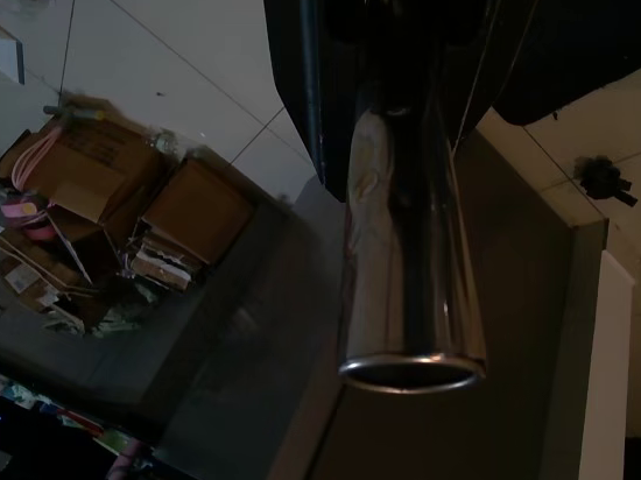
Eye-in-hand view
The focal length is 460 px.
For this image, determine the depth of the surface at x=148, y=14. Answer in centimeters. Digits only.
101.3
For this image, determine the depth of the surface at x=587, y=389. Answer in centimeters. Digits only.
80.2
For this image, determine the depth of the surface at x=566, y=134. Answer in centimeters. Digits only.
87.2
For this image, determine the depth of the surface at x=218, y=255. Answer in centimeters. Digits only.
124.8
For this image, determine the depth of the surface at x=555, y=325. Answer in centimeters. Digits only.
87.4
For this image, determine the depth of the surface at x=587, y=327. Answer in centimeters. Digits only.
84.9
